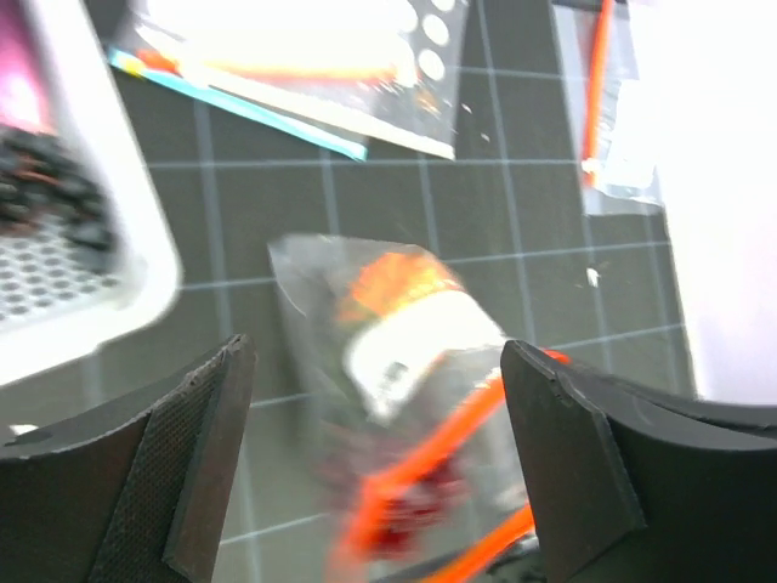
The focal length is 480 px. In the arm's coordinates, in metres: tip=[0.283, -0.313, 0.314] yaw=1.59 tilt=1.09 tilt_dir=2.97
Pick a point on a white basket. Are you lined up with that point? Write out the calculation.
White basket: pixel (61, 310)
Where the gripper would land if lowered vertically: (267, 370)
Gap right in the picture ≈ -0.160 m
Gap up in the picture ≈ 0.044 m
Picture right, in the arm's axes = (cos(yaw), sin(yaw)) = (cos(1.59), sin(1.59)) = (-0.019, 1.000)
Picture up, in the arm's axes = (-sin(yaw), cos(yaw)) = (-1.000, -0.019)
Move = gap right × picture right + gap up × picture up = -0.160 × (-0.019, 1.000) + 0.044 × (-1.000, -0.019) = (-0.041, -0.161) m
Goal = tip + move = (0.283, -0.313) + (-0.041, -0.161) = (0.242, -0.474) m
Distance to move = √((-0.041)² + (-0.161)²) = 0.166 m
Lined up (within 0.02 m)? 0.166 ≥ 0.02, so no
